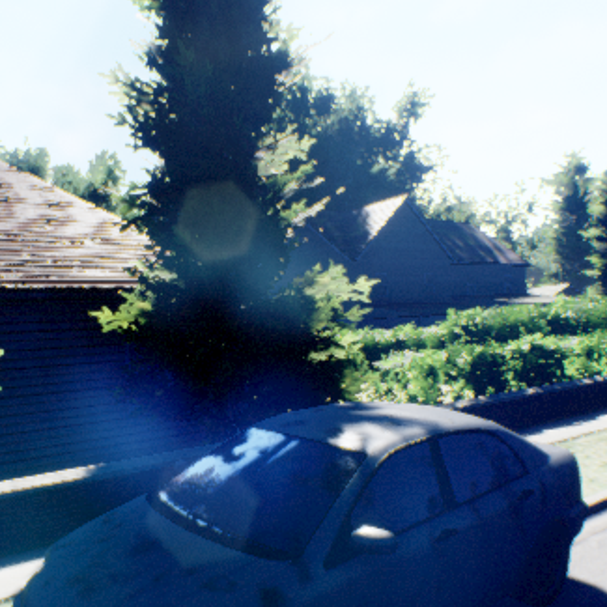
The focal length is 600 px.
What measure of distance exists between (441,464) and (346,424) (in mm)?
724

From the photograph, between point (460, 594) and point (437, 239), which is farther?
point (437, 239)

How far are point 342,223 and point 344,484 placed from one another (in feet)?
136

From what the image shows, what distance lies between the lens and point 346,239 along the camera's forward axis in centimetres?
4179

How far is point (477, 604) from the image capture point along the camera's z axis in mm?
4459

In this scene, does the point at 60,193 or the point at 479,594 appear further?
the point at 60,193

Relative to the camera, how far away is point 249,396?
1004 centimetres

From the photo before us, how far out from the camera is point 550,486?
17.1 ft

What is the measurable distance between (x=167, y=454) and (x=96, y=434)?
402 cm

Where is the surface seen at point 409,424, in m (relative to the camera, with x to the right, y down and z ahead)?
(0.78, 0.94, 4.66)

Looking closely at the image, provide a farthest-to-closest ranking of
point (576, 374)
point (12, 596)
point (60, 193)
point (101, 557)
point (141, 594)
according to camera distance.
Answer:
point (576, 374)
point (60, 193)
point (12, 596)
point (101, 557)
point (141, 594)

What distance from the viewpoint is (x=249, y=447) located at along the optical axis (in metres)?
4.59

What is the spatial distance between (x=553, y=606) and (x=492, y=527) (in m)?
1.26

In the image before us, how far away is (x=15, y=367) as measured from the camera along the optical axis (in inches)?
399

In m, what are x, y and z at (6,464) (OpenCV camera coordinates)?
(-5.33, 2.89, 9.86)

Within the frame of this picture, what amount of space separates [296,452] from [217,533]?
883 mm

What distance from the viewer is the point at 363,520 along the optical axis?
375cm

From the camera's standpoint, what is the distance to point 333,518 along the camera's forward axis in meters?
3.62

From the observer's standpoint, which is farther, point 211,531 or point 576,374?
point 576,374

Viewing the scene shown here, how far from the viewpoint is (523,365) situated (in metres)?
14.9

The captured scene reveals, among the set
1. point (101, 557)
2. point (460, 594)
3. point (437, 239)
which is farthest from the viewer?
point (437, 239)

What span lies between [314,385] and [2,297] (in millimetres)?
5532

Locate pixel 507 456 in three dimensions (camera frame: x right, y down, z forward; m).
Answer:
(1.59, 1.25, 5.03)
